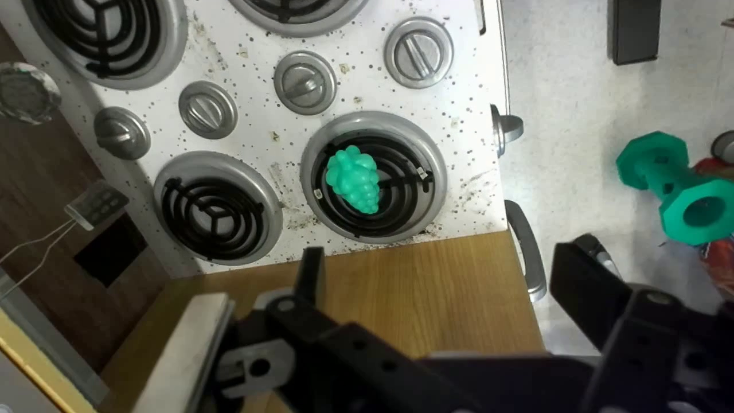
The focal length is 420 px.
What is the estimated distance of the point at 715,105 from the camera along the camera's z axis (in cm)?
84.4

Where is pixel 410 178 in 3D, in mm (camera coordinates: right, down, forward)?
(39, -25, 365)

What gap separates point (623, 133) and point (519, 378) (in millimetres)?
980

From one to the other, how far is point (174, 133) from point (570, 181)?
2.856ft

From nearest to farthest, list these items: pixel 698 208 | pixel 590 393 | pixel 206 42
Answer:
pixel 590 393 < pixel 206 42 < pixel 698 208

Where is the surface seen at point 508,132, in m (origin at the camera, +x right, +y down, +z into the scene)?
(0.129, -0.067, 0.380)

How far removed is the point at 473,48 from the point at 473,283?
0.611 ft

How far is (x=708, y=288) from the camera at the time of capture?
1.066 m

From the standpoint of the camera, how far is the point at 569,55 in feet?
2.742

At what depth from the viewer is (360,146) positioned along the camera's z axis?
0.355m

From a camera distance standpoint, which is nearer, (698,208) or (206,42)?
(206,42)

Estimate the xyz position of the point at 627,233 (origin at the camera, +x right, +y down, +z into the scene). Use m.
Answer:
(0.632, 0.065, 1.019)

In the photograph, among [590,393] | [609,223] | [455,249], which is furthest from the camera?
[609,223]

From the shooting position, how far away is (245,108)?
36.9 centimetres

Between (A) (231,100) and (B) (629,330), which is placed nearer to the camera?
(B) (629,330)

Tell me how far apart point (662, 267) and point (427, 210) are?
0.971 meters

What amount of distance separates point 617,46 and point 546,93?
0.146 m

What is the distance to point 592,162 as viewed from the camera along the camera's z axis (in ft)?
3.083

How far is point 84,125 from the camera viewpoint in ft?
1.306

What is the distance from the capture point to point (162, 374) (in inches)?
3.41

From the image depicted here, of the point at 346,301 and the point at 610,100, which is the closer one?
the point at 346,301

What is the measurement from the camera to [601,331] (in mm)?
127

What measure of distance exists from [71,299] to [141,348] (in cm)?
7.4
